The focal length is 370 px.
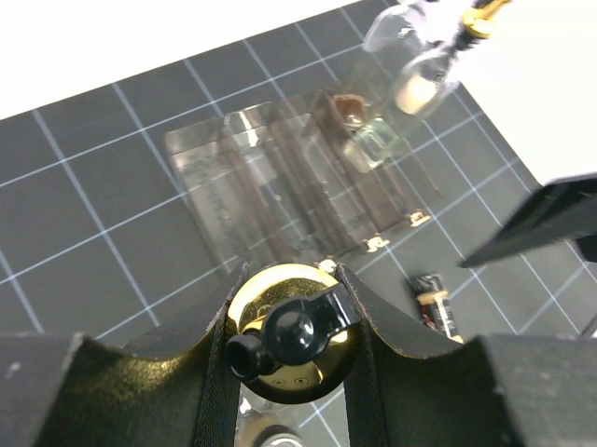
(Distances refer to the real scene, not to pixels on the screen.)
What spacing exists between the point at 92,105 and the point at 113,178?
111 millimetres

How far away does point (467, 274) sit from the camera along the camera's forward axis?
1.851 feet

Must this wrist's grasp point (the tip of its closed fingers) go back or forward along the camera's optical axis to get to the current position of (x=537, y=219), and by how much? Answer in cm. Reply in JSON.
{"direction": "forward", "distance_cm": 7.6}

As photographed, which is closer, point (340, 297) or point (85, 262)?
point (340, 297)

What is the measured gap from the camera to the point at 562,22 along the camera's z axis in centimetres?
58.1

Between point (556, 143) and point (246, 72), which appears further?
point (556, 143)

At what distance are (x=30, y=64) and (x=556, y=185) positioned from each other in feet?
1.778

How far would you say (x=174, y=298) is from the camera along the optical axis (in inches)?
17.40

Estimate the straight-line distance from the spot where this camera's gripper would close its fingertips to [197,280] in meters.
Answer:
0.334

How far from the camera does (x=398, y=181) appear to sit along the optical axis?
583 mm

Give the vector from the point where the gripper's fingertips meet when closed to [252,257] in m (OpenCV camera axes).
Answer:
(-0.058, 0.024, 0.332)

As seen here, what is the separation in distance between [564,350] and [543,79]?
0.782 meters

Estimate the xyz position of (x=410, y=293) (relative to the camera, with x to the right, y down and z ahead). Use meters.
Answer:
(0.161, 0.099, 0.528)

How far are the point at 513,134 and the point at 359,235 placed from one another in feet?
1.341

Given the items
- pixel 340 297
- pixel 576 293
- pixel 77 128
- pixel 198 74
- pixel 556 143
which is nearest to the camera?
pixel 340 297

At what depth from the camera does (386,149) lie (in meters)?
0.554

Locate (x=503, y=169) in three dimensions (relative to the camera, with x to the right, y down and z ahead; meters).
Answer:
(0.366, -0.102, 0.653)

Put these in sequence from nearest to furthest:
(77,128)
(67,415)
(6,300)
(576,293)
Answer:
(67,415)
(6,300)
(77,128)
(576,293)

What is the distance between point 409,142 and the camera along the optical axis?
614mm

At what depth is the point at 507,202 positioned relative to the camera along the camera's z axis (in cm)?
63.2

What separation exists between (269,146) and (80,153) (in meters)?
0.248

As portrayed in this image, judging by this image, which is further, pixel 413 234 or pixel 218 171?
pixel 413 234

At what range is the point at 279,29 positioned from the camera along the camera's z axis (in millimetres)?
615

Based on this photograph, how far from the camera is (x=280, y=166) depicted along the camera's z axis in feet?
1.752

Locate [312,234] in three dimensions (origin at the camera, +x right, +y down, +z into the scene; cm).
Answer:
(1.8, 1.2, 51.4)

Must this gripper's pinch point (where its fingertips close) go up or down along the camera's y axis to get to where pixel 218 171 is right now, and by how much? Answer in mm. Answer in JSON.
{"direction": "up", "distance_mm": 92}

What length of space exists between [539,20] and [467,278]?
1.473 ft
